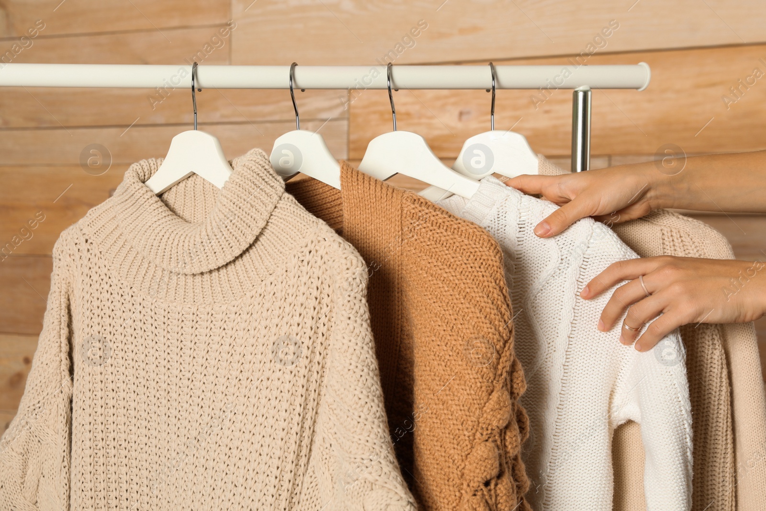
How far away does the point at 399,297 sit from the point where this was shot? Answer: 30.5 inches
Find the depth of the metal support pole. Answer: 36.5 inches
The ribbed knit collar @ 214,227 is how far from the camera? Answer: 30.8 inches
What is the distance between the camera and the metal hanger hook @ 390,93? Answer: 35.1 inches
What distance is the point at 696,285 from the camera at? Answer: 30.7 inches
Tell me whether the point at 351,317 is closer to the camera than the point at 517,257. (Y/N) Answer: Y
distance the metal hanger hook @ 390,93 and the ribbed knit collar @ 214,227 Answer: 10.0 inches
